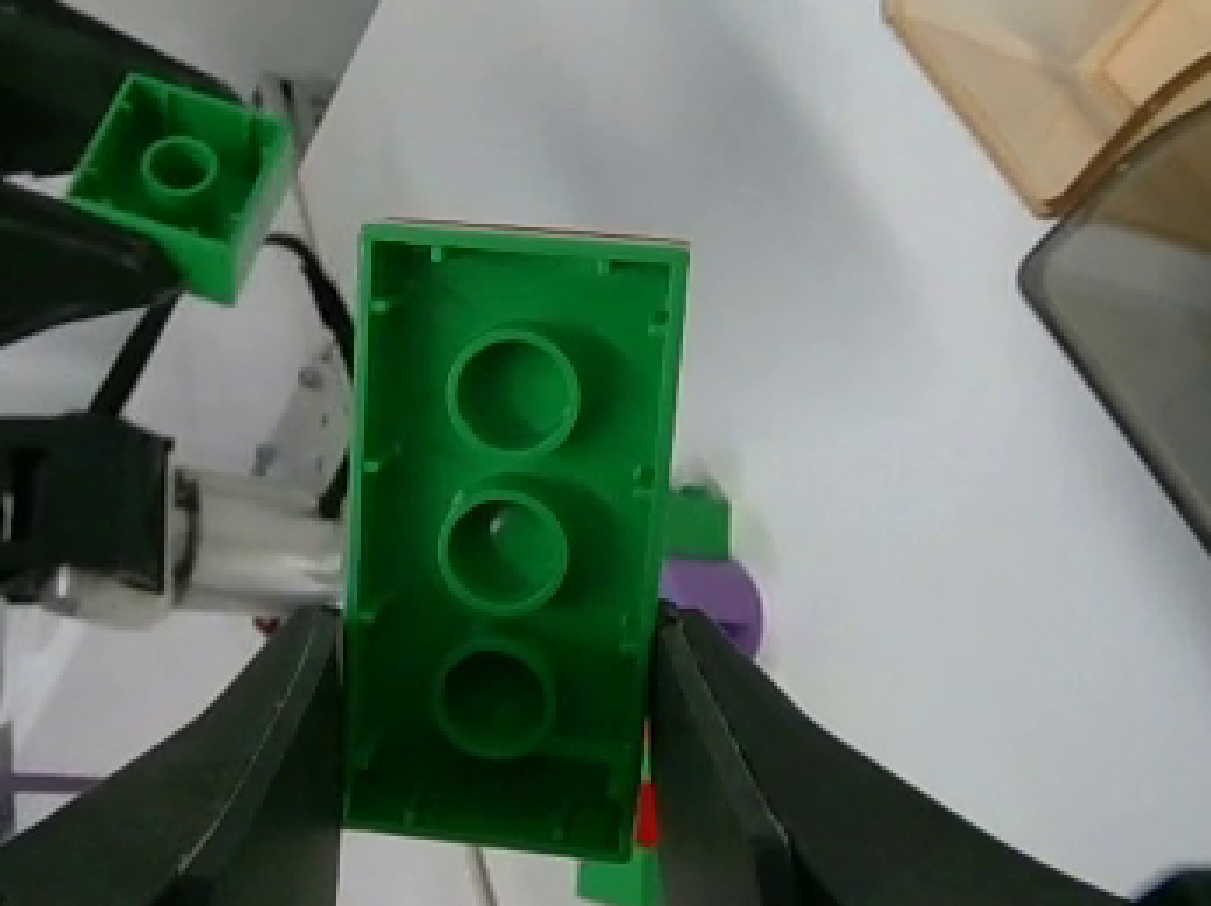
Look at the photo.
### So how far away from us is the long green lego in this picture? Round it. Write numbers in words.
Five inches.

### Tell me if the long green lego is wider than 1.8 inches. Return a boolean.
False

